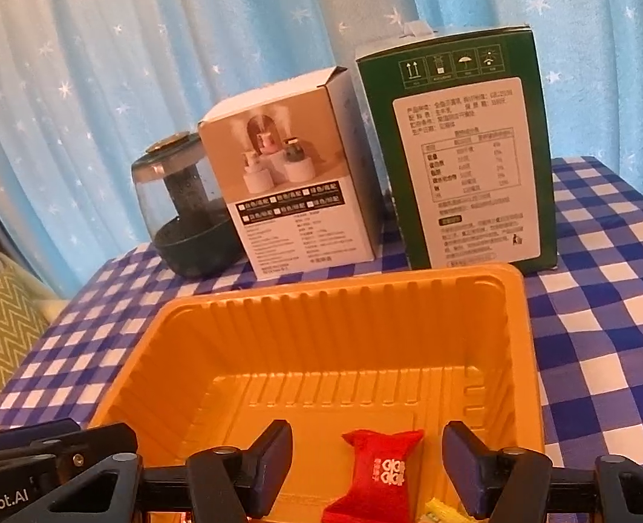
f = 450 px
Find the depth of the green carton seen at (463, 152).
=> That's 31.0 cm.
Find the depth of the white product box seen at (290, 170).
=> That's 42.2 cm.
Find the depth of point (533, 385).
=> That's 18.8 cm.
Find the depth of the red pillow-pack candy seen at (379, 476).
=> That's 21.8 cm.
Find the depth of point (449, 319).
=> That's 28.0 cm.
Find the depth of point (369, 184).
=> That's 45.9 cm.
